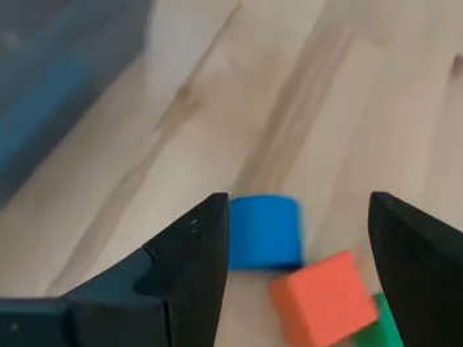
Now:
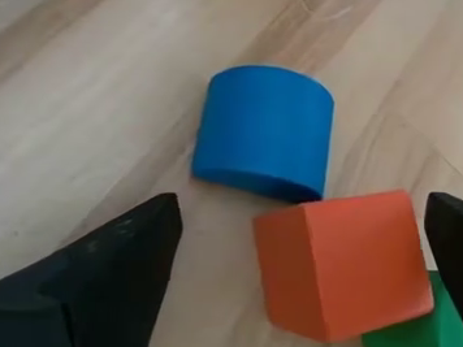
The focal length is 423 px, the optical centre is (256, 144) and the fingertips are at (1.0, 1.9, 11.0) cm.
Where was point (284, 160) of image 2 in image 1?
[274, 251]
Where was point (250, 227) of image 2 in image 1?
[266, 291]
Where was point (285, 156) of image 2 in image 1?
[274, 248]
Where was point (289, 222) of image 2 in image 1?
[284, 287]
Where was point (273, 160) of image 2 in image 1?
[269, 252]
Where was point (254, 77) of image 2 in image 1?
[243, 205]
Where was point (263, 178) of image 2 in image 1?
[266, 264]
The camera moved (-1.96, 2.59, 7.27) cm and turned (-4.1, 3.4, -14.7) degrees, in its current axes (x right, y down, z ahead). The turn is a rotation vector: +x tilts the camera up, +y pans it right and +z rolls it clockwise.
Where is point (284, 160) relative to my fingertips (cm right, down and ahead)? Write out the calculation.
Same point in image 1: (274, 251)
Lens distortion: small
Corrected for the turn = (274, 251) rotated by (4.1, -3.4, 14.7) degrees = (226, 218)
Shift in x = 226 - 284 = -58 px
Pixels from centre = 226 - 256 = -30 px
Depth = (focal length * move right - pixels from centre * move ahead) / shift = (423 * (-1.96) - (-30) * 7.27) / (-58) = (-829.08 - (-218.1)) / (-58) = -610.98 / (-58) = 10.5 cm
Right of the camera = (x - centre x) * depth / focal length = (284 - 256) * 10.5 / 423 = 0.7 cm
Down from the camera = (y - centre y) * depth / focal length = (160 - 144) * 10.5 / 423 = 0.4 cm
From the fingertips = (right, down, depth) - fingertips = (0.7, 0.4, 10.5) - (1.0, 1.9, 11.0) = (-0.3, -1.5, -0.5) cm
Between the fingers? maybe
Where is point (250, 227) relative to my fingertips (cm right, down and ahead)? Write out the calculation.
Same point in image 1: (266, 291)
Lens distortion: small
Corrected for the turn = (266, 291) rotated by (4.1, -3.4, 14.7) degrees = (208, 253)
Shift in x = 208 - 250 = -42 px
Pixels from centre = 208 - 256 = -48 px
Depth = (focal length * move right - pixels from centre * move ahead) / shift = (423 * (-1.96) - (-48) * 7.27) / (-42) = (-829.08 - (-348.96)) / (-42) = -480.12 / (-42) = 11.4 cm
Right of the camera = (x - centre x) * depth / focal length = (250 - 256) * 11.4 / 423 = -0.2 cm
Down from the camera = (y - centre y) * depth / focal length = (227 - 144) * 11.4 / 423 = 2.2 cm
From the fingertips = (right, down, depth) - fingertips = (-0.2, 2.2, 11.4) - (1.0, 1.9, 11.0) = (-1.2, 0.3, 0.4) cm
Between the fingers? yes
